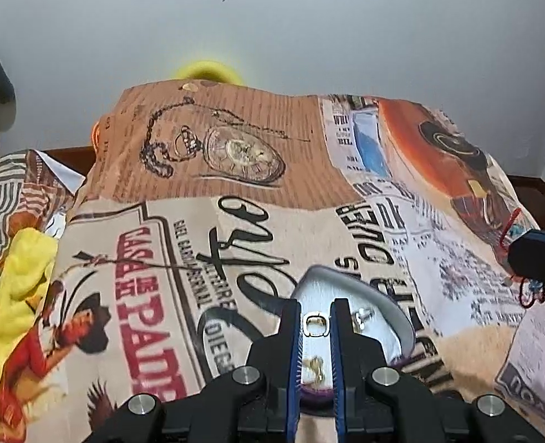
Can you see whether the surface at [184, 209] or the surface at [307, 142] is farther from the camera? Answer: Comparing the surface at [184, 209] with the surface at [307, 142], the object at greater depth is the surface at [307, 142].
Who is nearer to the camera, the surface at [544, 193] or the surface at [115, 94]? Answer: The nearer to the camera, of the surface at [544, 193] and the surface at [115, 94], is the surface at [115, 94].
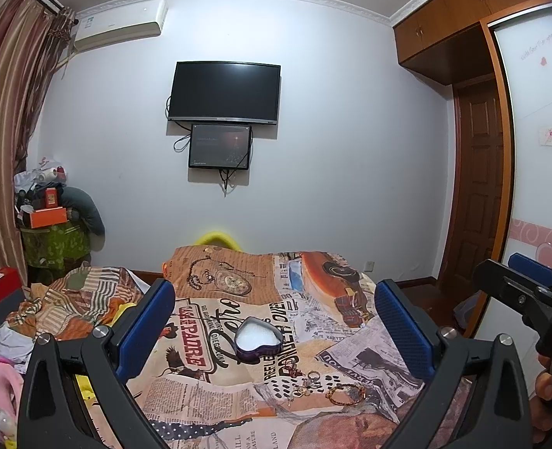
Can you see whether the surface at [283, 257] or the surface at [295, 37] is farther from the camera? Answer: Comparing the surface at [283, 257] with the surface at [295, 37], the object at greater depth is the surface at [295, 37].
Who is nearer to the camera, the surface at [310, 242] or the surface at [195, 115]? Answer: The nearer to the camera, of the surface at [310, 242] and the surface at [195, 115], is the surface at [195, 115].
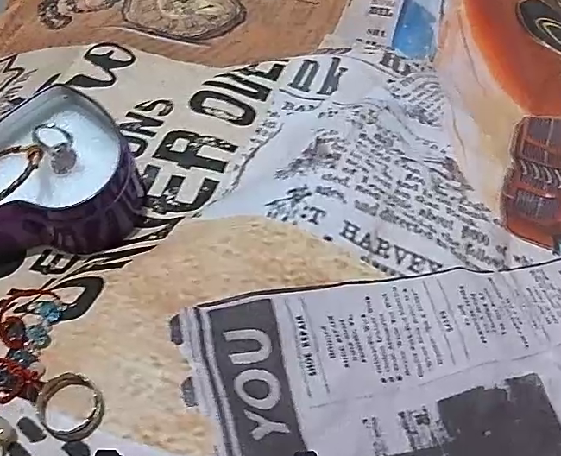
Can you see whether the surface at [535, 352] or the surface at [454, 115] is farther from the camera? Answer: Comparing the surface at [535, 352] with the surface at [454, 115], the object at greater depth is the surface at [454, 115].
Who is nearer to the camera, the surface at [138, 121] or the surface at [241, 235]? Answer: The nearer to the camera, of the surface at [138, 121] and the surface at [241, 235], is the surface at [241, 235].
